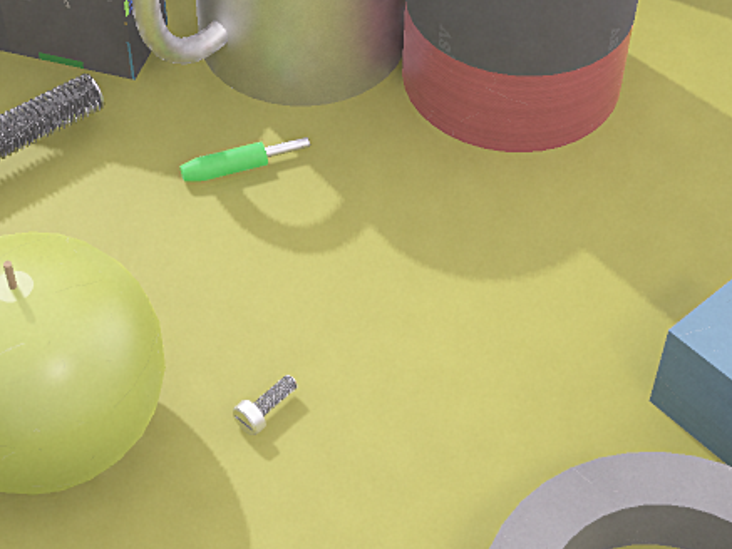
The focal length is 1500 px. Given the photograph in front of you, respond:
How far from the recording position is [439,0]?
535mm

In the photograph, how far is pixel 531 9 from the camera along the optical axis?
1.704 ft

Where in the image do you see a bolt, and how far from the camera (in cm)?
[263, 405], 48.9 cm

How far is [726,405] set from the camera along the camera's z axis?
1.543 ft

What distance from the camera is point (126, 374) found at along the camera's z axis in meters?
0.440

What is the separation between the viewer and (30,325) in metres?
0.428

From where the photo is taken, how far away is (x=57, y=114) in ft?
1.836

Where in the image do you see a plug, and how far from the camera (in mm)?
[237, 159], 559 mm

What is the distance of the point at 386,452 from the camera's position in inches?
19.23
